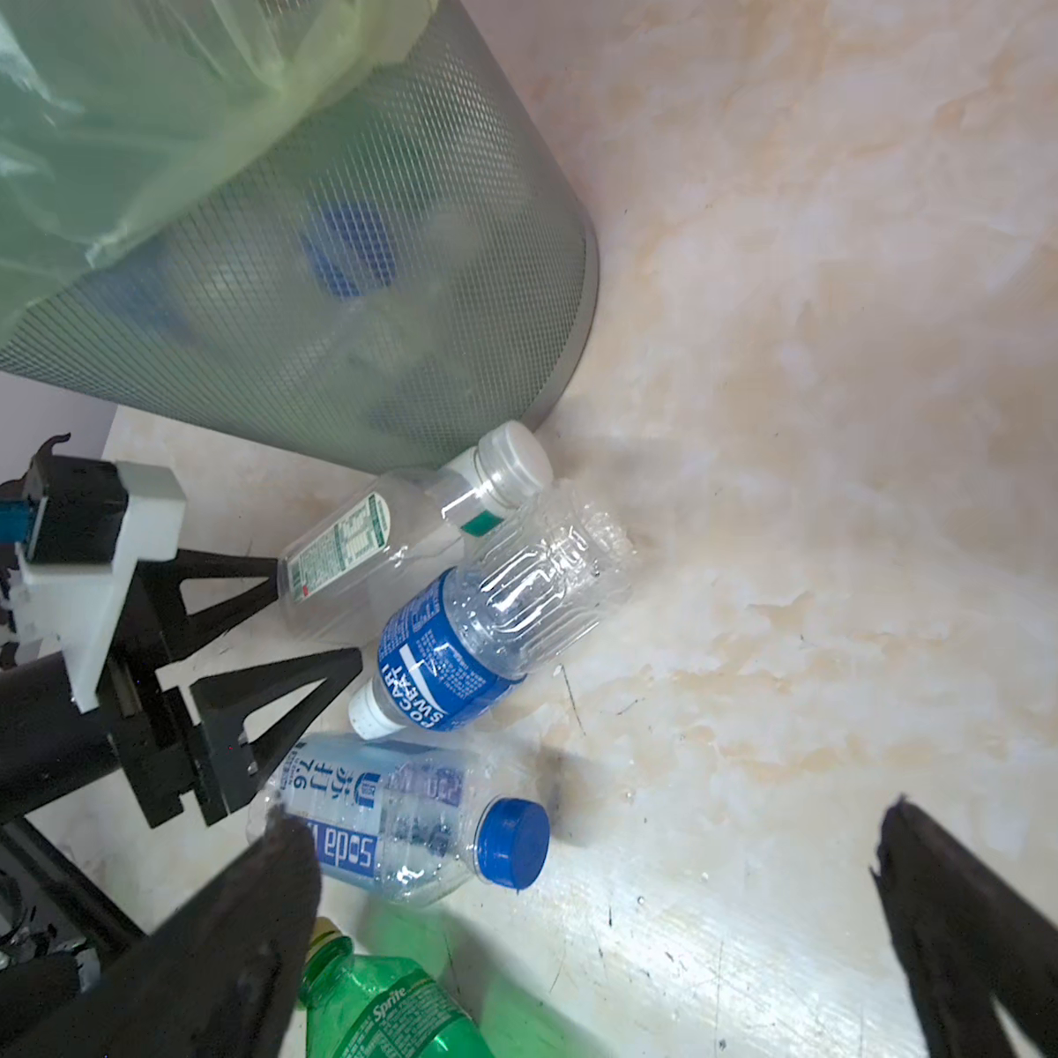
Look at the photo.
**Do you think the blue-labelled bottle near 541,578 is too wide for the gripper fingers if they open to 10 centimetres? True or false?**
false

**If the robot picked up the green bottle near 383,1011 and carried it over to the blue-labelled bottle near 541,578, would it move up or down in the image?**
up

